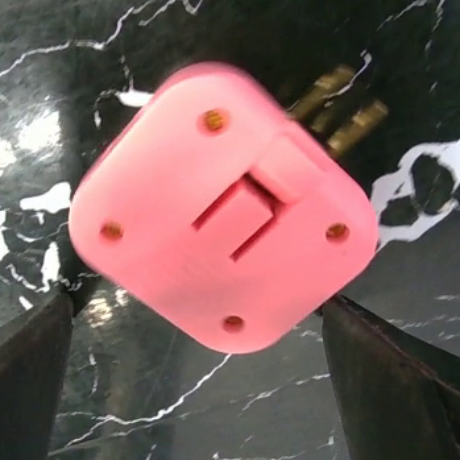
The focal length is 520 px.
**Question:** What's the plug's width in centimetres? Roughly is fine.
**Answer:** 8

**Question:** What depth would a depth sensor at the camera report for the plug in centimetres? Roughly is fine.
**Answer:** 12

